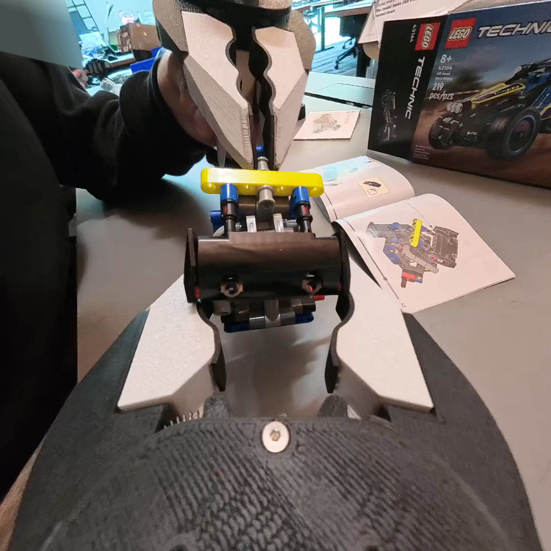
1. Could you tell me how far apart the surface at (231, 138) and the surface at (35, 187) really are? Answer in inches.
9.6 inches.
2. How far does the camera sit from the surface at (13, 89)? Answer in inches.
9.5 inches.
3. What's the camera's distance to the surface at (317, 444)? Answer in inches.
1.9 inches.
